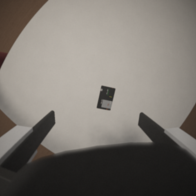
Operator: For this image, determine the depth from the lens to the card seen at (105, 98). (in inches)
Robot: 16 in
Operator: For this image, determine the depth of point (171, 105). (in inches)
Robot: 17 in
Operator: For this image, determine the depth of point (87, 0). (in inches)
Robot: 13 in
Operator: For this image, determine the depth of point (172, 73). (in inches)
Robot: 16 in
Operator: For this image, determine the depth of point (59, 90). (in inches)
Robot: 15 in
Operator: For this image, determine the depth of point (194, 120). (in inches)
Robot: 47 in
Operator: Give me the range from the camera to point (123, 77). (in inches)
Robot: 16 in
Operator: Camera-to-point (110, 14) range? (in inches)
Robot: 14 in
